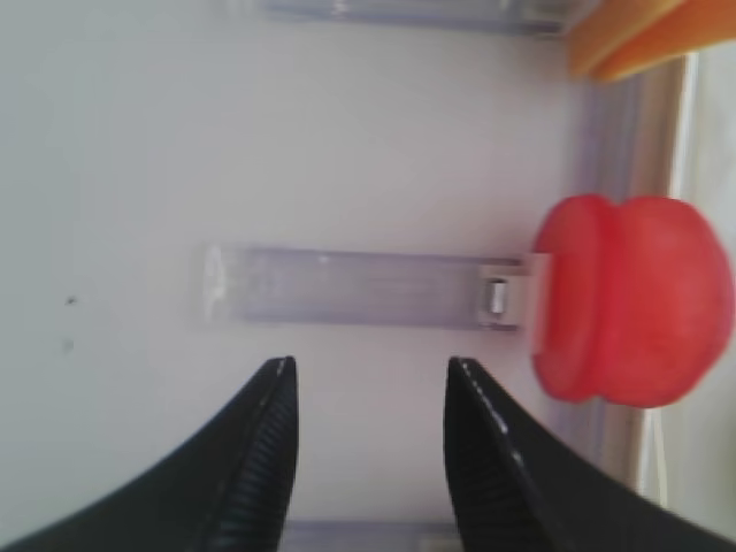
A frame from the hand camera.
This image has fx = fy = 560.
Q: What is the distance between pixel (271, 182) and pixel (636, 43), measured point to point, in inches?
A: Roughly 6.3in in a straight line.
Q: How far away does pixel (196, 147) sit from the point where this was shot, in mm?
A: It's 264mm away.
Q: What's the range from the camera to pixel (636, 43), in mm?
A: Depth: 207mm.
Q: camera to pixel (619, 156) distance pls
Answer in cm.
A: Depth: 26.9cm.
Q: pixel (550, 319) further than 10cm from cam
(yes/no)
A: yes
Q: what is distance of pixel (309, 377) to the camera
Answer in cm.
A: About 26.8cm.
